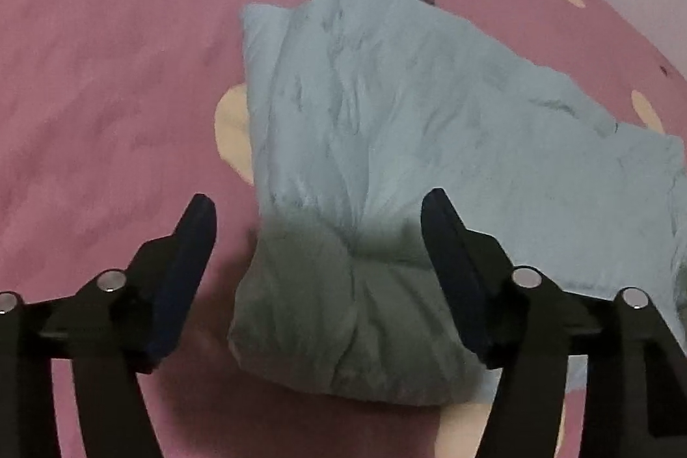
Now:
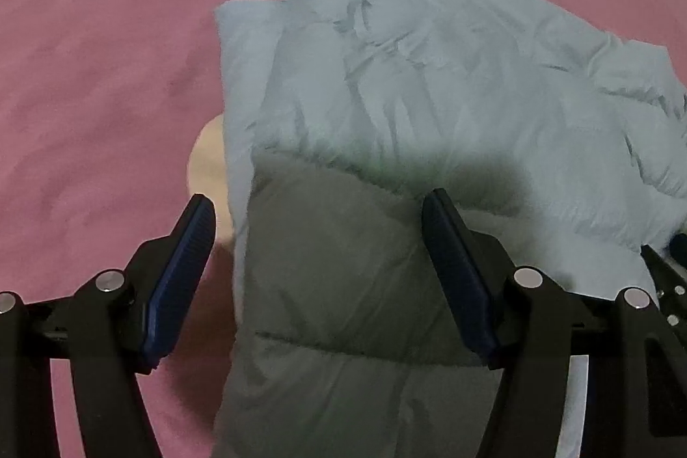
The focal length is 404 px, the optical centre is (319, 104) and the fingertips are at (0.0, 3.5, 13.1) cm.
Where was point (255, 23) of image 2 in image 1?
[270, 24]
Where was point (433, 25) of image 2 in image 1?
[411, 49]
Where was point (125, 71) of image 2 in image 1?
[162, 41]
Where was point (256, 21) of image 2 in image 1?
[272, 22]
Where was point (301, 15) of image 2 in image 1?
[305, 18]
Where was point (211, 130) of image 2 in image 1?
[233, 93]
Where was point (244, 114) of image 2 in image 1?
[263, 91]
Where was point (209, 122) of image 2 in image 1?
[232, 87]
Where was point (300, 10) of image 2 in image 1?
[303, 19]
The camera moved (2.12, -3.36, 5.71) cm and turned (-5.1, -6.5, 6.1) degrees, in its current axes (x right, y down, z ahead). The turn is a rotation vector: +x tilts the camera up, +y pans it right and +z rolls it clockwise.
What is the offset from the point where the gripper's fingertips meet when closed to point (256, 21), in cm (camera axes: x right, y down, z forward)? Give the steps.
Match in image 1: (272, 22)
Lens distortion: small
Corrected for the turn = (272, 22) rotated by (5.1, 6.5, -6.1) degrees = (307, -12)
Disparity in x = 307 - 256 = 51 px
Pixels from centre = 307 - 319 = -12 px
Depth = (focal length · move right - pixels from centre · move ahead) / disparity = (404 · 2.12 - (-12) · 5.71) / 51 = (856.48 - (-68.52)) / 51 = 925 / 51 = 18.1 cm
Right of the camera = (x - centre x) · depth / focal length = (256 - 319) · 18.1 / 404 = -2.8 cm
Down from the camera = (y - centre y) · depth / focal length = (21 - 104) · 18.1 / 404 = -3.7 cm
From the fingertips = (right, down, depth) - fingertips = (-2.8, -3.7, 18.1) - (0.0, 3.5, 13.1) = (-2.8, -7.2, 5.0) cm
Between the fingers? no
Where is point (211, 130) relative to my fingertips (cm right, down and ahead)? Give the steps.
Match in image 1: (233, 93)
Lens distortion: small
Corrected for the turn = (233, 93) rotated by (5.1, 6.5, -6.1) degrees = (277, 64)
Disparity in x = 277 - 211 = 66 px
Pixels from centre = 277 - 319 = -42 px
Depth = (focal length · move right - pixels from centre · move ahead) / disparity = (404 · 2.12 - (-42) · 5.71) / 66 = (856.48 - (-239.82)) / 66 = 1096.3 / 66 = 16.6 cm
Right of the camera = (x - centre x) · depth / focal length = (211 - 319) · 16.6 / 404 = -4.4 cm
Down from the camera = (y - centre y) · depth / focal length = (130 - 104) · 16.6 / 404 = 1.1 cm
From the fingertips = (right, down, depth) - fingertips = (-4.4, 1.1, 16.6) - (0.0, 3.5, 13.1) = (-4.4, -2.4, 3.5) cm
Between the fingers? no
